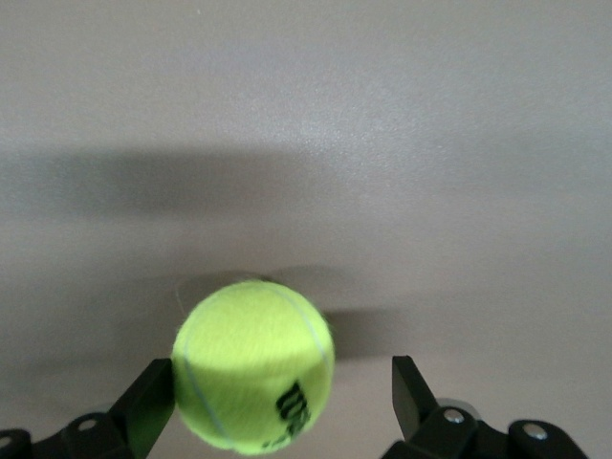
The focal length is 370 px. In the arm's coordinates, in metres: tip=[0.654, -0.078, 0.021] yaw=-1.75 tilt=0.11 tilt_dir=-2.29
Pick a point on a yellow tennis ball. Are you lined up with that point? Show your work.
Yellow tennis ball: pixel (253, 366)
Where the gripper would land: (283, 365)
Offset right in the image: about -0.011 m
Offset up in the image: about 0.016 m
Image right, in the arm's axes = (cos(yaw), sin(yaw)) = (cos(-1.75), sin(-1.75)) = (-0.178, -0.984)
Image up, in the arm's axes = (-sin(yaw), cos(yaw)) = (0.984, -0.178)
Move = offset right * image right + offset up * image up = -0.011 * (-0.178, -0.984) + 0.016 * (0.984, -0.178) = (0.018, 0.008) m
New position = tip + move = (0.654, -0.078) + (0.018, 0.008) = (0.672, -0.070) m
Distance to move = sqrt(0.018^2 + 0.008^2) = 0.01970 m
Lined up (within 0.02 m)? 0.01970 < 0.02, so yes
